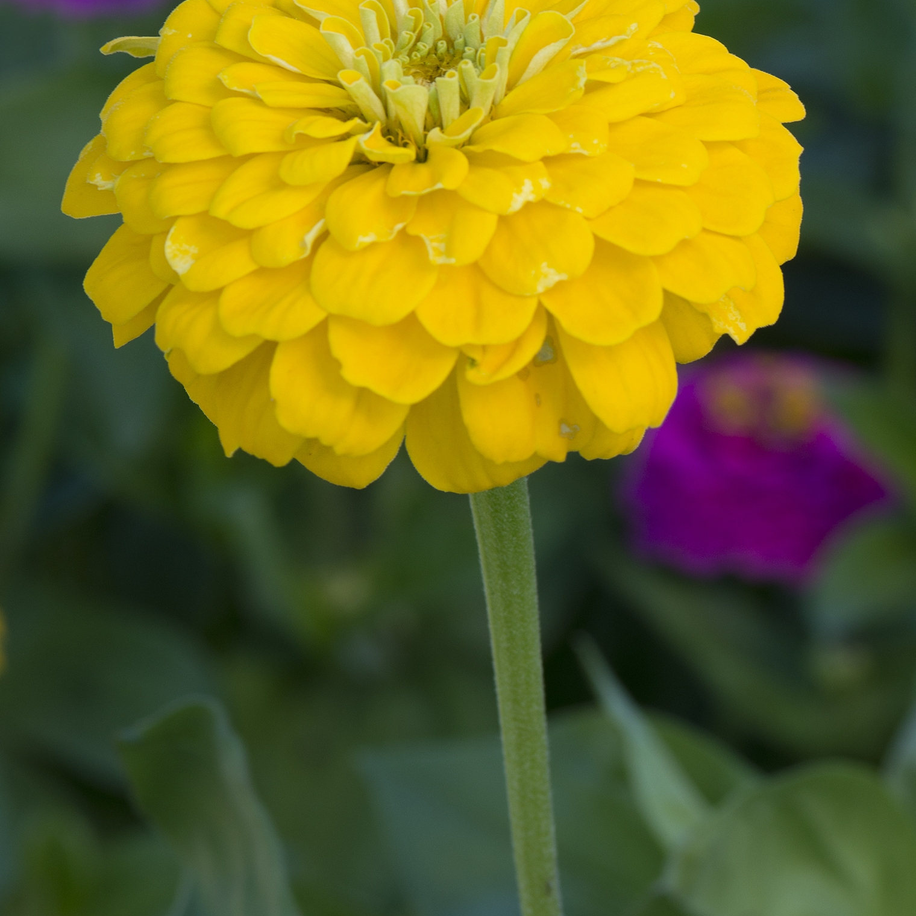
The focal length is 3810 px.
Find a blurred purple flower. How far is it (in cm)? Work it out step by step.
Position in the image: (749, 473)
Edge pixels: (633, 530), (839, 427)
Size in the image = √((839 − 633)² + (530 − 427)²) = 230 px
Physical size ≈ 5.1 cm
Depth = focal length × physical size ÷ size in the image = 3810 × 5.1 ÷ 230 = 84.5 cm
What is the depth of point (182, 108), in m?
0.459
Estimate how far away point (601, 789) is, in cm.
67.8
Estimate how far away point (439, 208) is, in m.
0.444
